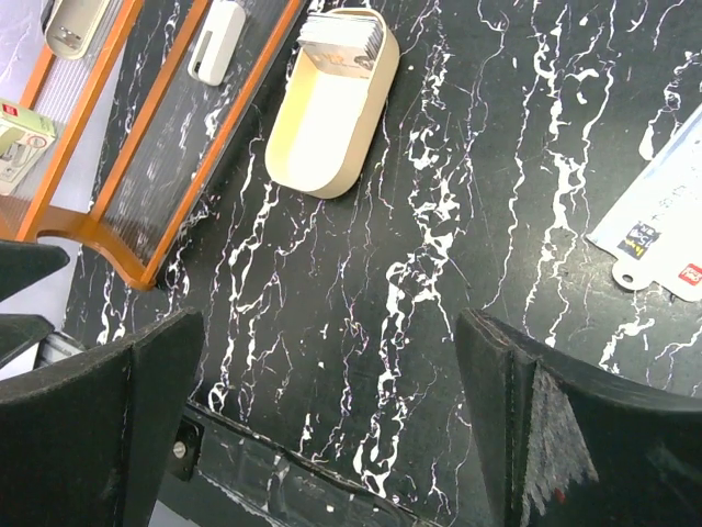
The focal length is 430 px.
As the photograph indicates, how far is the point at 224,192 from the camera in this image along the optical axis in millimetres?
549

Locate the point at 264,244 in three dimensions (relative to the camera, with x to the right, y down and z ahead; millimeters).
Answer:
(-101, -27, 504)

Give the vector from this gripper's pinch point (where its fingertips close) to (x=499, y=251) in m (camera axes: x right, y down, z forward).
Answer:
(0.135, -0.030, 0.220)

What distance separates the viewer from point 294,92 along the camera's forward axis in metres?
0.464

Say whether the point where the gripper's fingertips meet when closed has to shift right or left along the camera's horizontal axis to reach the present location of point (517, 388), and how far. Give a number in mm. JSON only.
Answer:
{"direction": "right", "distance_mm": 46}

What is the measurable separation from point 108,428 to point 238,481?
1.491ft

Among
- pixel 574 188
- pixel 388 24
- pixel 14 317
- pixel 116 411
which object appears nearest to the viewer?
pixel 116 411

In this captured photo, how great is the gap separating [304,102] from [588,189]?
0.303m

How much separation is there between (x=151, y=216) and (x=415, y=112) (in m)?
0.403

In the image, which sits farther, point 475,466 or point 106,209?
point 106,209

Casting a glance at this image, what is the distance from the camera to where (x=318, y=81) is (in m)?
0.484

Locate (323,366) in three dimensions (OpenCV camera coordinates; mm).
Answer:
(-29, 101, 443)

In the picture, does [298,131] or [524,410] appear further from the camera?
[298,131]

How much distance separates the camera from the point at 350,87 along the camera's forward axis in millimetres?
467

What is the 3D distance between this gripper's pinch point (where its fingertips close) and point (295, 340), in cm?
32.6

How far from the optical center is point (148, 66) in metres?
0.669

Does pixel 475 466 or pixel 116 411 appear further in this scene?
pixel 475 466

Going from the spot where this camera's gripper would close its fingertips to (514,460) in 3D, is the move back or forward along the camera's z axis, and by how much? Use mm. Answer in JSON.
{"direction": "back", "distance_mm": 49}

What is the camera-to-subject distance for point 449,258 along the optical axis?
39.1 cm

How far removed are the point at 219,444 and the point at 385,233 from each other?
1.033 ft

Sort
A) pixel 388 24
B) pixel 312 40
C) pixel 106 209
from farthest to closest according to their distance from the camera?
pixel 106 209 → pixel 388 24 → pixel 312 40

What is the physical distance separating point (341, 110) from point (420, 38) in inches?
4.20

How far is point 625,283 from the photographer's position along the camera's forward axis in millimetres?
319

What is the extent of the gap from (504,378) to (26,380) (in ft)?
0.343

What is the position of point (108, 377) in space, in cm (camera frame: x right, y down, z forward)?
(-5.1, 2.3, 9.0)

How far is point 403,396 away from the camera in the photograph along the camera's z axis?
1.301 feet

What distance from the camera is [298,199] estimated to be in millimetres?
487
